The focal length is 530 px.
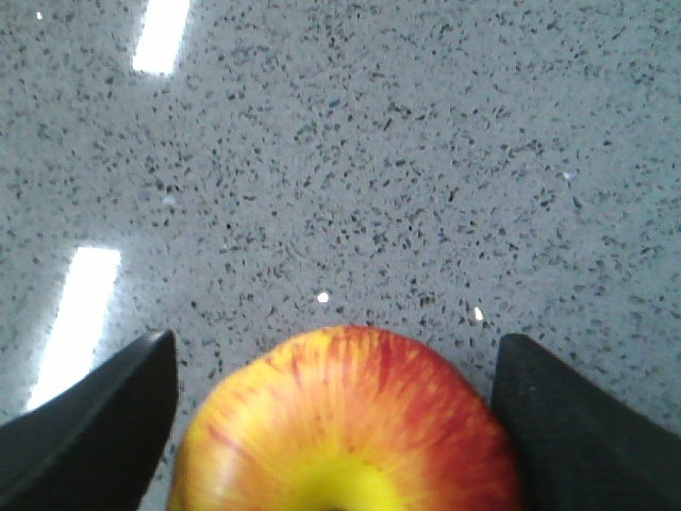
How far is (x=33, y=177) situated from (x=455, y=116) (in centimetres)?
14.9

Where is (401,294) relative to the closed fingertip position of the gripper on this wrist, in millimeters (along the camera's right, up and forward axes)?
(20, 13, 45)

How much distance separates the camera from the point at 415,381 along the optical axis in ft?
0.315

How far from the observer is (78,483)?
0.076 metres

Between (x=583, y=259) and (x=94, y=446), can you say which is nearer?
(x=94, y=446)

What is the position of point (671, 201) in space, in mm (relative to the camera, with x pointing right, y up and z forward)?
(111, 13, 176)

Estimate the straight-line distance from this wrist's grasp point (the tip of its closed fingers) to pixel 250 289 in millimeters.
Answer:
56

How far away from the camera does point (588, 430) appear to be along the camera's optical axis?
81 mm

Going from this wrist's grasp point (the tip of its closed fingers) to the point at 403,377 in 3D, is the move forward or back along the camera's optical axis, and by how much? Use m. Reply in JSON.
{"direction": "back", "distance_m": 0.024}

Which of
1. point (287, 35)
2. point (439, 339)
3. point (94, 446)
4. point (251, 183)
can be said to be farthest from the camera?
point (287, 35)

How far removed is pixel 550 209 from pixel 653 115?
55 millimetres

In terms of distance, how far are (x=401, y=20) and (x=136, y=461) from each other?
177 mm

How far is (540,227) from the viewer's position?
0.173 m

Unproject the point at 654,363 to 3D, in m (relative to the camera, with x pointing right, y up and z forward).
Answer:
(0.094, -0.037, 0.158)

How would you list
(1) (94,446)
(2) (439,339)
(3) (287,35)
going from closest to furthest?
(1) (94,446), (2) (439,339), (3) (287,35)

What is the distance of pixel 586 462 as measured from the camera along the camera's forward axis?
3.21 inches

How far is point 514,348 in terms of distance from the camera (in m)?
0.109

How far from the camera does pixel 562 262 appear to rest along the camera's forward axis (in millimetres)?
169

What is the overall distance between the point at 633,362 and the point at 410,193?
0.085 m

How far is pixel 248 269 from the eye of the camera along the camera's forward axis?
16.9 cm

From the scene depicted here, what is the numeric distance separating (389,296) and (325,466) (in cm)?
8.0

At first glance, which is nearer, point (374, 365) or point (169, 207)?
point (374, 365)

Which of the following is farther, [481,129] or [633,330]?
[481,129]

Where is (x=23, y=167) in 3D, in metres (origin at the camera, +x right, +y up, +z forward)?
(-0.110, 0.025, 0.185)

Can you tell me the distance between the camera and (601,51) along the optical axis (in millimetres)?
198

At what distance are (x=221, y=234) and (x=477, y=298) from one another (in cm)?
8.5

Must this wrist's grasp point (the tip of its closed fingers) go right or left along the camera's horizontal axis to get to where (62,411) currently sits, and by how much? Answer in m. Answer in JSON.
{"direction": "left", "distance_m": 0.043}
